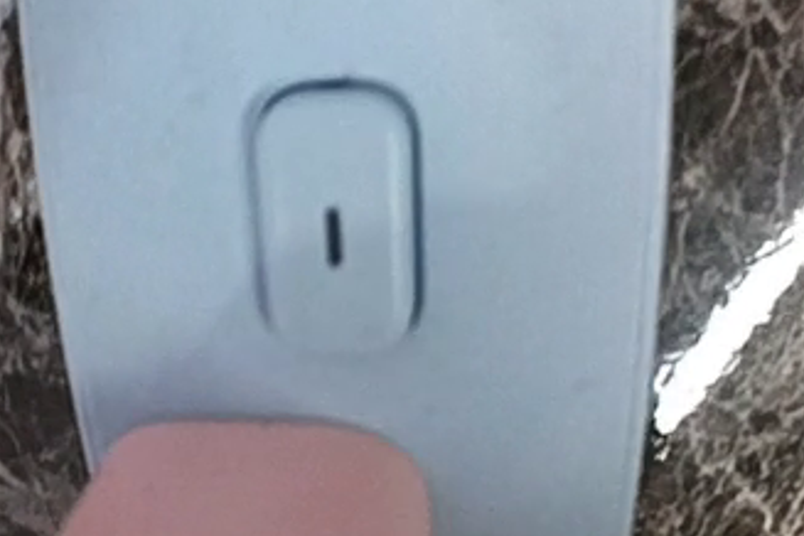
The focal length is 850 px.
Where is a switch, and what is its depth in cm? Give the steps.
Location: (335, 143)
Edge pixels: (330, 87), (341, 352)
Apparent size = sqrt((341 - 330)^2 + (352 - 87)^2) = 265 px
True size: about 1.8 cm
Depth = focal length * true size / apparent size = 850 * 1.8 / 265 = 5.8 cm
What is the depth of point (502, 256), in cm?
5.5
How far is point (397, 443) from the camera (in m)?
0.061
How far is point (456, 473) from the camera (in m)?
0.061
